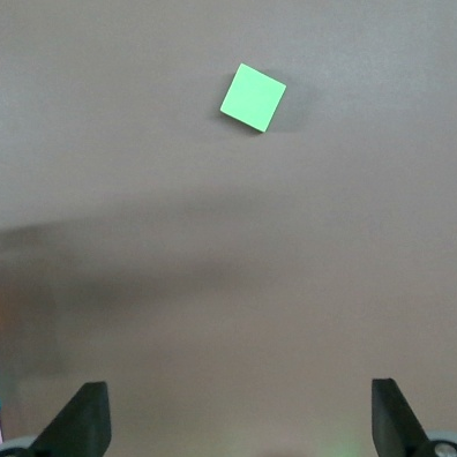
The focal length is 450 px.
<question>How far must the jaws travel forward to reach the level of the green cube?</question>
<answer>0.391m</answer>
